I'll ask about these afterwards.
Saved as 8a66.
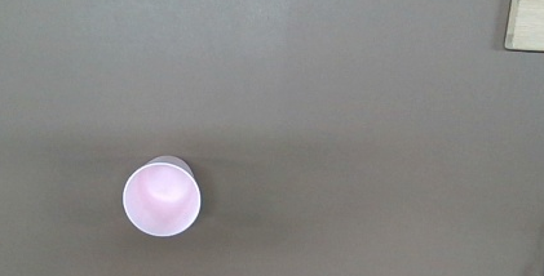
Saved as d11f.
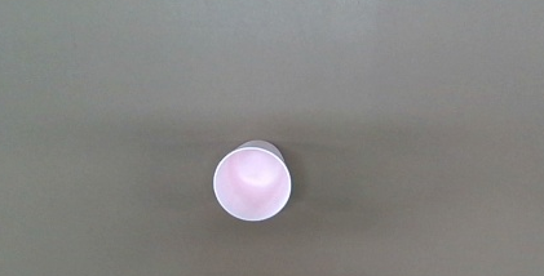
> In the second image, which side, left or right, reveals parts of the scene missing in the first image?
Left.
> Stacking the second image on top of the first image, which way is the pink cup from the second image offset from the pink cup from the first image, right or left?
Right.
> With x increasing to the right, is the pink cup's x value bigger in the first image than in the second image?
No.
